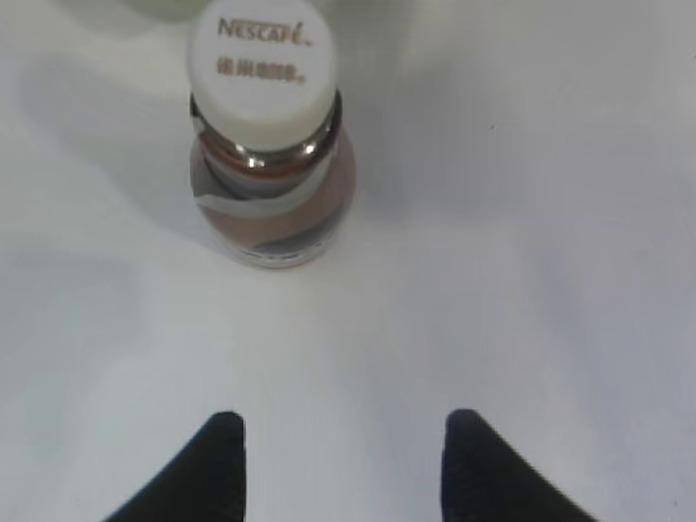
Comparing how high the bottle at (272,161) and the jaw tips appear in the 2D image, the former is higher.
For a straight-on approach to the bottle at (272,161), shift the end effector 0.02 m left and 0.04 m up.
